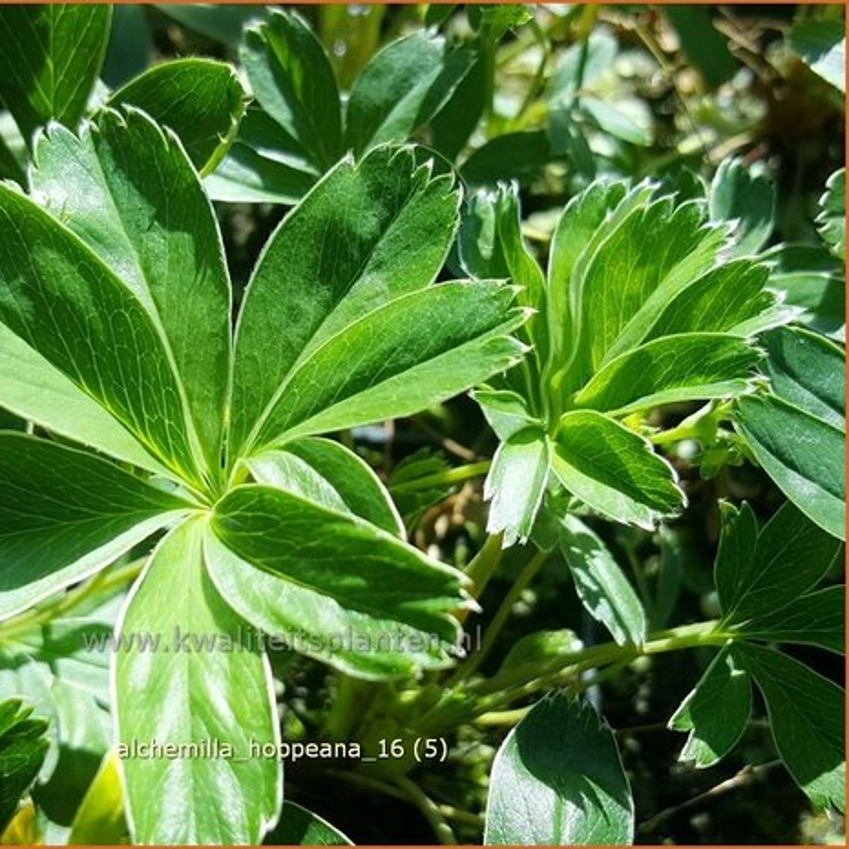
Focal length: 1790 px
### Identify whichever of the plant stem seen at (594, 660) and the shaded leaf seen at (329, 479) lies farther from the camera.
the plant stem

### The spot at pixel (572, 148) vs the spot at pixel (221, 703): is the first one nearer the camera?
no

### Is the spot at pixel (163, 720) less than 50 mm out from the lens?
no

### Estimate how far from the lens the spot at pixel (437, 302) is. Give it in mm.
137 mm

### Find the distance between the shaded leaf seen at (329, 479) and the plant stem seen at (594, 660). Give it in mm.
36 mm

